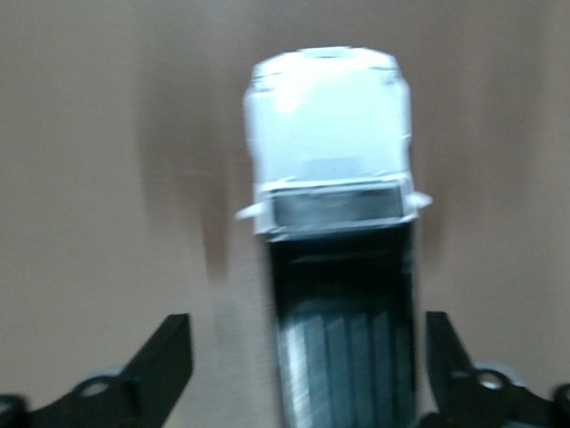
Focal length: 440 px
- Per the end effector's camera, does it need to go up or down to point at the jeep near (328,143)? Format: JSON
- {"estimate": "up"}
